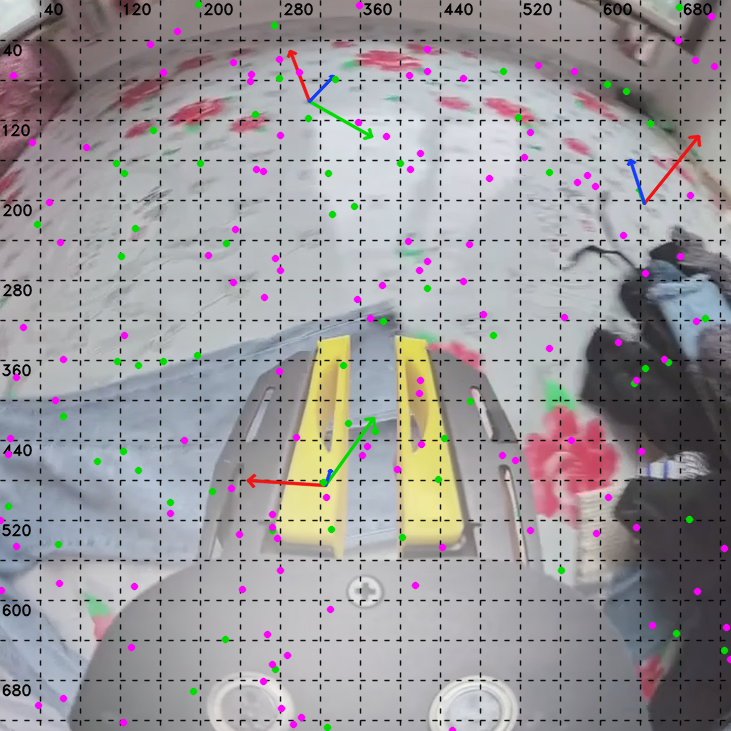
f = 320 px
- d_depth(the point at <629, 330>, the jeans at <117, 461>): 10 centimeters.
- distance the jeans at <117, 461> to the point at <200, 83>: 99 centimeters.
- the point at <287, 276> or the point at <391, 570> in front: The point at <391, 570>.
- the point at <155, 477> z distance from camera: 31 centimeters.
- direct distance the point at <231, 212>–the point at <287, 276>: 17 centimeters.
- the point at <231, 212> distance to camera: 44 centimeters.
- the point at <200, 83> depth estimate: 61 centimeters.
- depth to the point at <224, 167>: 48 centimeters.
